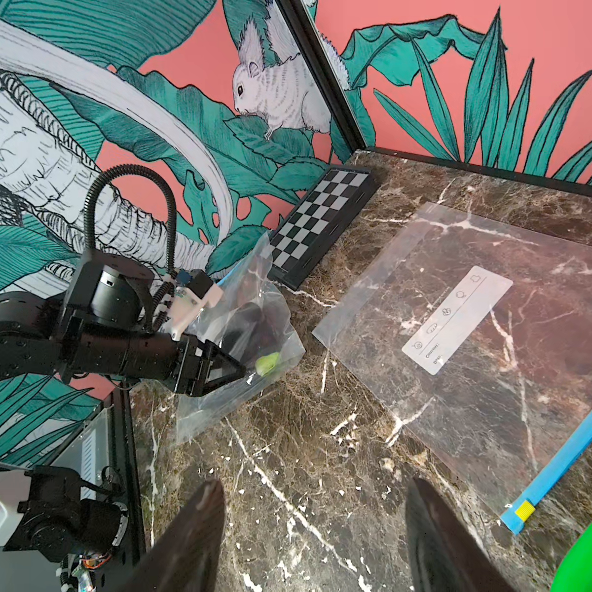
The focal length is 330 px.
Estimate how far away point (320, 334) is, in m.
0.501
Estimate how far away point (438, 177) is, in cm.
54.4
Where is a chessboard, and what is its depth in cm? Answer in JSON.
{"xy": [333, 202], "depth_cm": 60.7}
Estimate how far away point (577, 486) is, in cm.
26.7
